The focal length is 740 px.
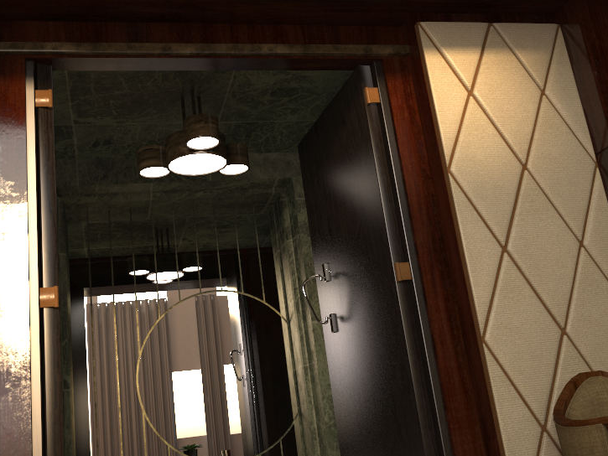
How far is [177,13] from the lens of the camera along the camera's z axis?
258 cm

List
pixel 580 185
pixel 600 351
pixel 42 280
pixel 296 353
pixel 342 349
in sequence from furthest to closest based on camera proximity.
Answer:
pixel 296 353 → pixel 342 349 → pixel 580 185 → pixel 600 351 → pixel 42 280

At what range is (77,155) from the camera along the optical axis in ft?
12.7

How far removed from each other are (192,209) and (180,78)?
4.02ft

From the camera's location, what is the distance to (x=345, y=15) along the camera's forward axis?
2739mm

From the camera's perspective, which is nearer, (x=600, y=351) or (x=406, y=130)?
(x=600, y=351)

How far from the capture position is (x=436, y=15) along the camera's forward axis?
9.20 feet

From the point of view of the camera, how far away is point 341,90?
2981mm

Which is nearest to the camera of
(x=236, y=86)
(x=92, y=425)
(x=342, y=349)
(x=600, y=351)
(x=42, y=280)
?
(x=42, y=280)

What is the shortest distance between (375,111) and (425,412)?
110cm

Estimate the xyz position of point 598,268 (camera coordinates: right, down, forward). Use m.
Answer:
(1.01, 0.14, 2.59)

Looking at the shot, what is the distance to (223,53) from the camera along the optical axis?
263cm

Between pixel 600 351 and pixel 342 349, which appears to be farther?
pixel 342 349

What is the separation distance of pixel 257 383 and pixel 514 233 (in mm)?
2020

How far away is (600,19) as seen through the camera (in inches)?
111

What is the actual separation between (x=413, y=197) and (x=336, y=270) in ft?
1.91

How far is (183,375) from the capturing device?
159 inches

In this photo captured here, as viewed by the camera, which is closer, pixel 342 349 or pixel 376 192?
pixel 376 192

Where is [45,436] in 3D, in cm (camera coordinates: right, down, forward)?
(-75, 61, 217)

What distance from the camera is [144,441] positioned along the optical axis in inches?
153

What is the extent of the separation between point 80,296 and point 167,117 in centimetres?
114

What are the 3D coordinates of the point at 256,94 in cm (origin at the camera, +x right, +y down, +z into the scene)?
(-22, -63, 347)

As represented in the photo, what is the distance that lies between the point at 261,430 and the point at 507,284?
2.01m
